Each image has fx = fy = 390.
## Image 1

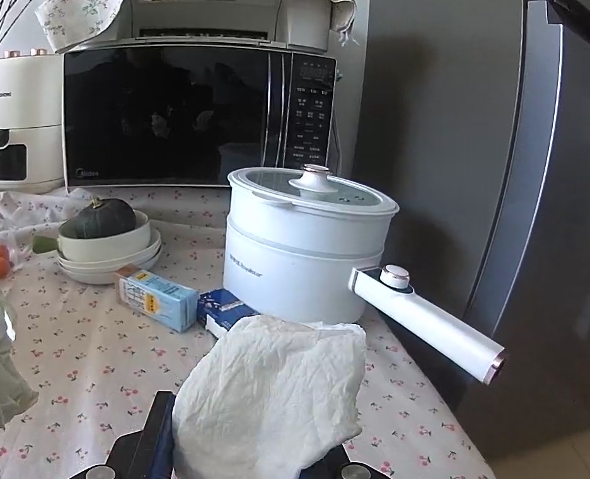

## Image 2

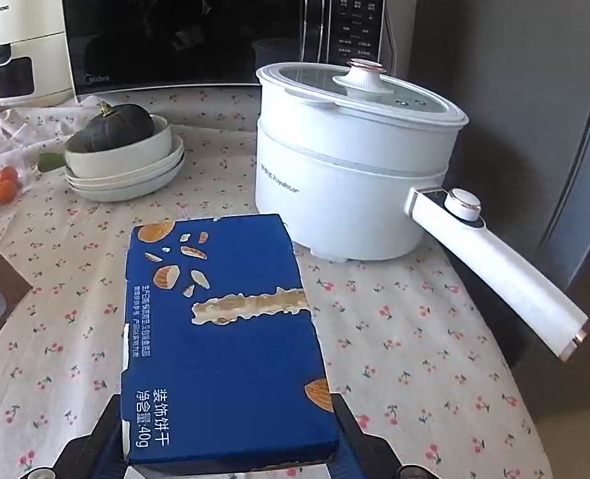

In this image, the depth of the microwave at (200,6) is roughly 17.8 inches.
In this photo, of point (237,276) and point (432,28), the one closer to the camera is point (237,276).
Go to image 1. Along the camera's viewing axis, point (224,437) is 3.3 inches out.
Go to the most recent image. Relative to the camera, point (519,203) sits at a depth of 18.2 inches.
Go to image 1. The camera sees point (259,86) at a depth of 23.4 inches.
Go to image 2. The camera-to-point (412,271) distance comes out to 16.9 inches.
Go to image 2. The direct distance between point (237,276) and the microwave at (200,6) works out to 18.8 inches.
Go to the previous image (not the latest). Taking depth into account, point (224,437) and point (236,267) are 16.7 inches apart.
